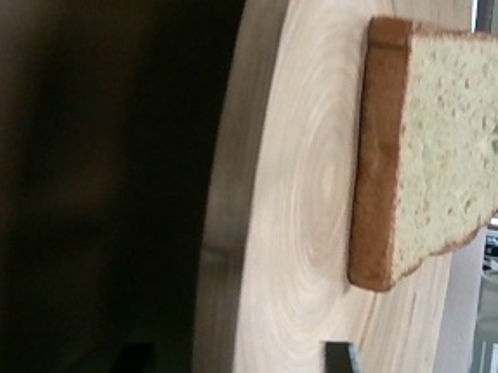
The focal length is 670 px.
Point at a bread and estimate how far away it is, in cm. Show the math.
Pixel: (439, 91)
Endpoints: (426, 258), (444, 29)
Size in pixels = √((444 − 426)² + (258 − 29)²) = 230 px
True size ≈ 9.5 cm
Depth = focal length × true size / size in pixels = 670 × 9.5 / 230 = 27.7 cm
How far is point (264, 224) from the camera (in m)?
0.168
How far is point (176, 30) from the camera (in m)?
0.167
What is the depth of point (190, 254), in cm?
18.7
